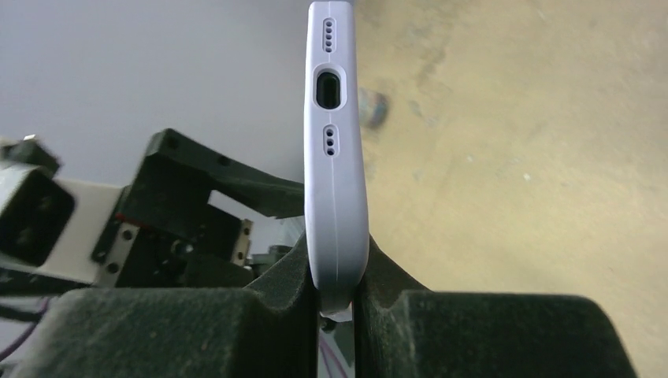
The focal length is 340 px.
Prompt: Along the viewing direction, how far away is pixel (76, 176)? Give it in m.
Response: Maybe 0.616 m.

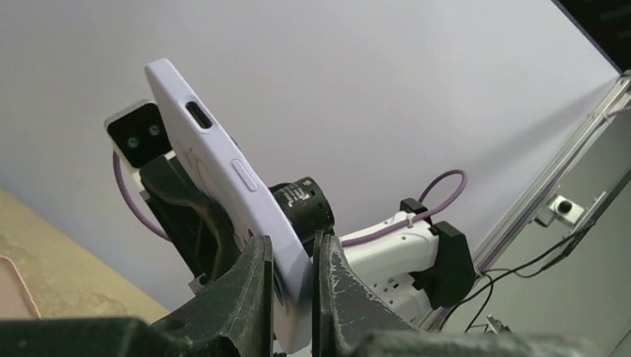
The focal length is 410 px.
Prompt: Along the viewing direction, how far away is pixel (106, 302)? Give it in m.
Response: Maybe 0.629 m.

